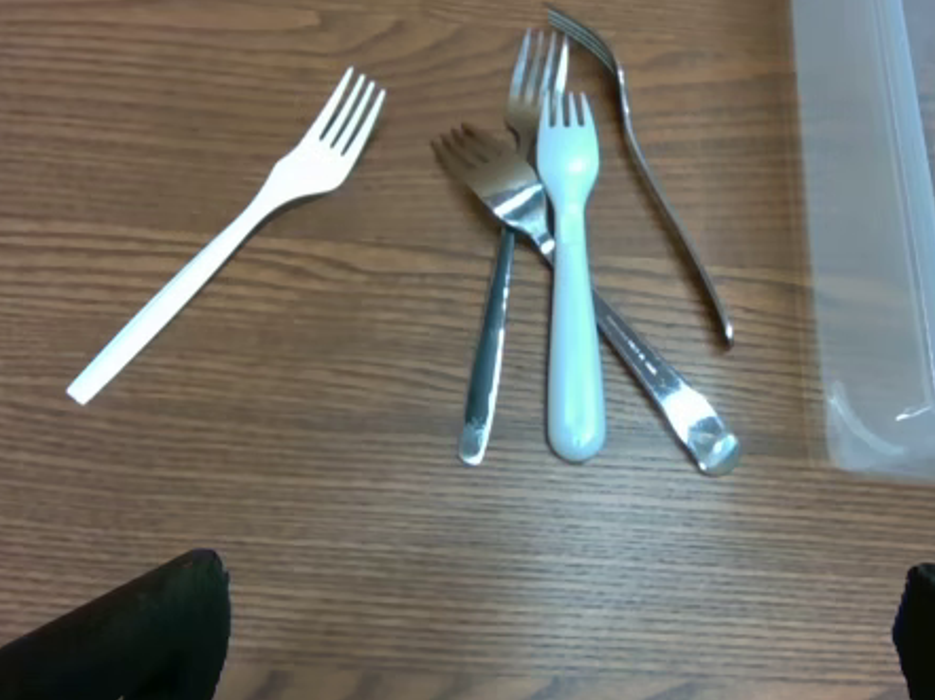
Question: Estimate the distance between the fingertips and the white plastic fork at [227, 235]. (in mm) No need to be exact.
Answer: 240 mm

